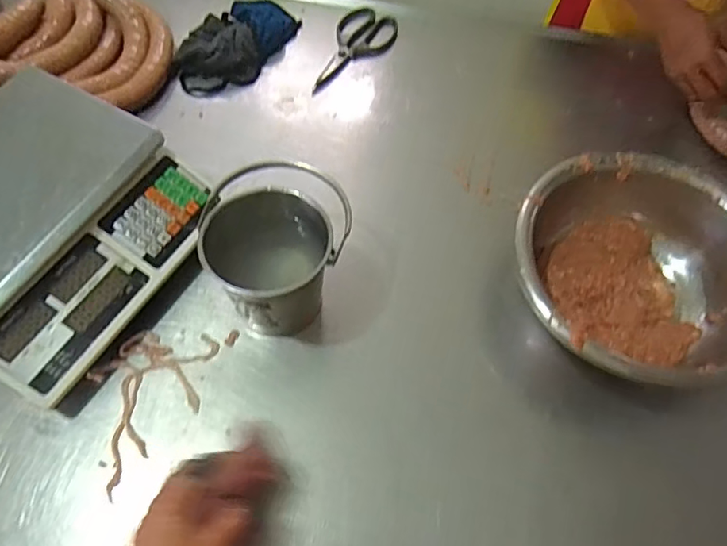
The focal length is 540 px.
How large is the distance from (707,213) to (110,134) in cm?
72.3

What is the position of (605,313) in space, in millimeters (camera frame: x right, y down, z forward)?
(286, 48, 632)

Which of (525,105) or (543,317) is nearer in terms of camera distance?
(543,317)

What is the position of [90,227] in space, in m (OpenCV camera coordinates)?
(-0.312, -0.052, 0.613)

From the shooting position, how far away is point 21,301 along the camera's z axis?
574 millimetres

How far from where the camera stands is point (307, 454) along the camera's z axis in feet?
1.911

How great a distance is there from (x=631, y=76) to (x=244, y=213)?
2.249 ft

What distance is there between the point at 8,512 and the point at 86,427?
10.4 cm

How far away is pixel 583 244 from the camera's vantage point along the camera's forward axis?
68.7 centimetres

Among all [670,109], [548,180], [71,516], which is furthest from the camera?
[670,109]

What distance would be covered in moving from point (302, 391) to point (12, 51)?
678 millimetres

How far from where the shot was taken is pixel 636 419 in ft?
2.003

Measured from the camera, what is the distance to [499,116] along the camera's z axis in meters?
0.834

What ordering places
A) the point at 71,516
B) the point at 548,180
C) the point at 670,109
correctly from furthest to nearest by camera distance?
1. the point at 670,109
2. the point at 548,180
3. the point at 71,516

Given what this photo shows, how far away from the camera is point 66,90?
663 millimetres

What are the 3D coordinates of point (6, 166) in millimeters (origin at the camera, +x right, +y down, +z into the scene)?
(-413, -124, 619)

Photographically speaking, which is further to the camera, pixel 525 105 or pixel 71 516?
pixel 525 105

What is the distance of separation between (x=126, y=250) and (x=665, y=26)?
0.768 metres

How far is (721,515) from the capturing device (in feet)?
1.768

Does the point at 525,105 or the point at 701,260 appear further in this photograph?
the point at 525,105

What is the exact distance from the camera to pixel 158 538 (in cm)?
42.8

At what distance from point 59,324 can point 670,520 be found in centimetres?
67.9

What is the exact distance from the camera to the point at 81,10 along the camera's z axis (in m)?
0.828
